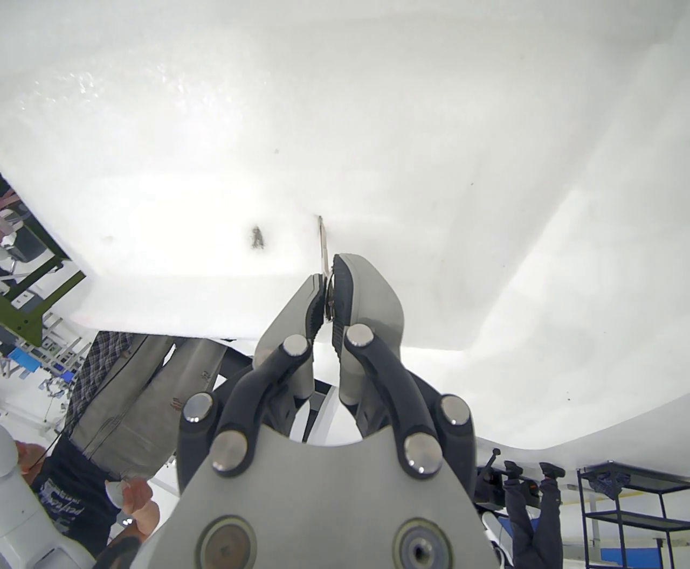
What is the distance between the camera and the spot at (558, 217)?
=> 16.4 centimetres.
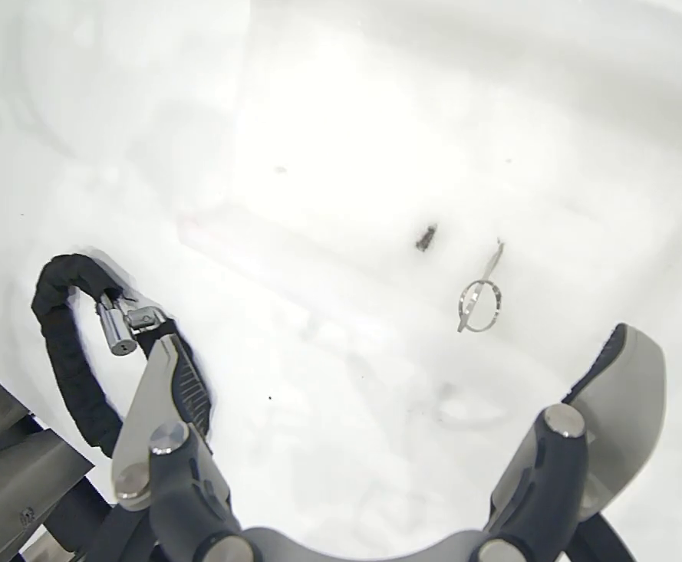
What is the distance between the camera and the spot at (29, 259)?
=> 38.2 centimetres.
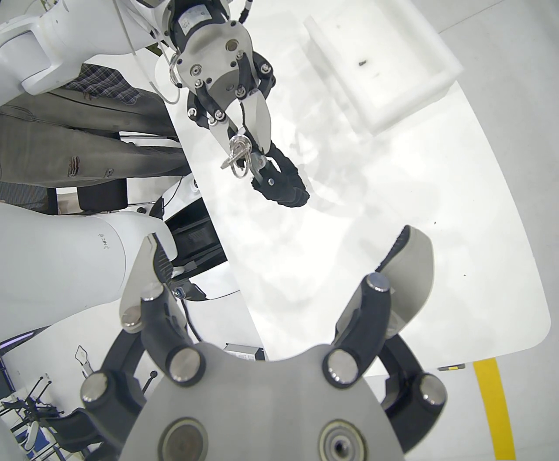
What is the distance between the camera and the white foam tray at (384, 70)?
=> 37.2 centimetres.
